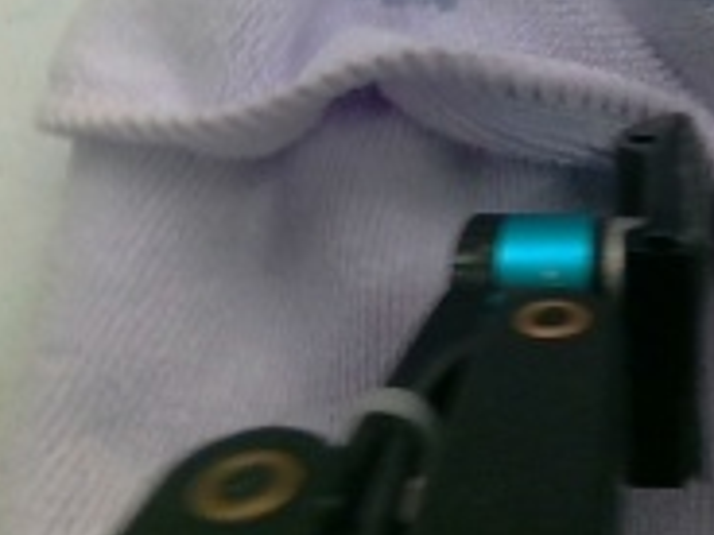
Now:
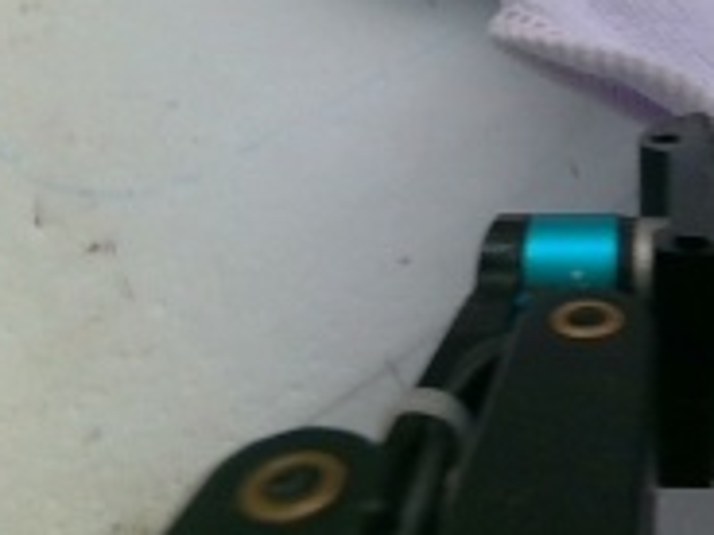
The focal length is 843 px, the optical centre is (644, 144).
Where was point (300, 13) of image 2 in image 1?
out of view
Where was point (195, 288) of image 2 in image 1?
[40, 151]
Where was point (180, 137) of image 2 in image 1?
out of view
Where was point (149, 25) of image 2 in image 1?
out of view
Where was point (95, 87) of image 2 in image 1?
out of view
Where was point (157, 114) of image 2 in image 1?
out of view
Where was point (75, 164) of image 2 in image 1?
out of view
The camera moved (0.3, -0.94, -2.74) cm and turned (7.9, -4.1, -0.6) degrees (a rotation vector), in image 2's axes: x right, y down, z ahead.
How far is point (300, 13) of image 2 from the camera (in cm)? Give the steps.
Match in image 1: out of view, so can't triangulate
Depth ≈ 19.1 cm
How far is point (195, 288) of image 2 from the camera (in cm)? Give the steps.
Match in image 1: (40, 151)
Lens distortion: small
Without the rotation = (40, 151) rotated by (-7.9, 4.1, 0.6) degrees = (121, 259)
Parallax in x = 121 − 195 = -74 px
Pixels from centre = 121 − 644 = -523 px
Depth = (focal length × move right − pixels from centre × move ahead) / parallax = (843 × 0.3 − (-523) × (-2.74)) / (-74) = (252.9 − 1433.02) / (-74) = -1180.12 / (-74) = 15.9 cm
